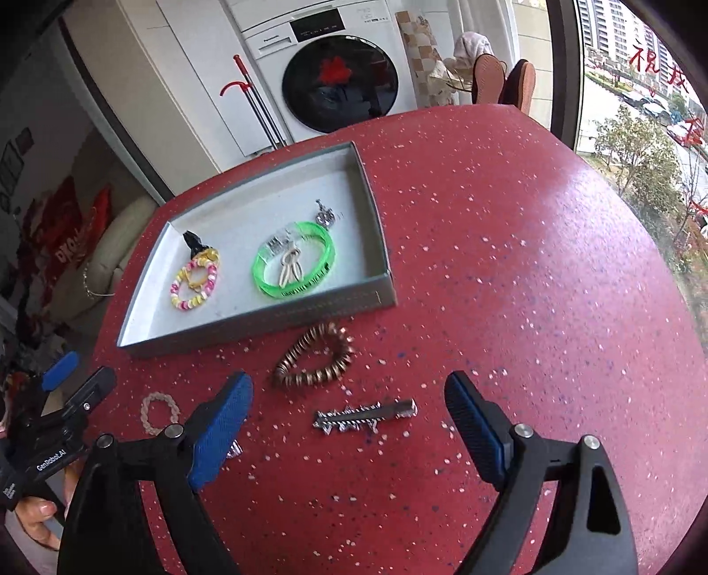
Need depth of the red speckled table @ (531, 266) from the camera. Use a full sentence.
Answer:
From the viewpoint of this photo, the red speckled table @ (531, 266) is 0.176 m away.
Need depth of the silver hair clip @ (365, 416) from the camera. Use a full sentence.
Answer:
From the viewpoint of this photo, the silver hair clip @ (365, 416) is 0.153 m away.
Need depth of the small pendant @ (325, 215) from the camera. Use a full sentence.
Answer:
From the viewpoint of this photo, the small pendant @ (325, 215) is 0.256 m away.
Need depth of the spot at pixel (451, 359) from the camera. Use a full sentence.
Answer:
From the viewpoint of this photo, the spot at pixel (451, 359) is 0.162 m away.
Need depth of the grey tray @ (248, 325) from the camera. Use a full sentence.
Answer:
From the viewpoint of this photo, the grey tray @ (248, 325) is 0.196 m away.
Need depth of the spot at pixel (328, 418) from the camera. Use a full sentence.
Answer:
From the viewpoint of this photo, the spot at pixel (328, 418) is 0.158 m away.
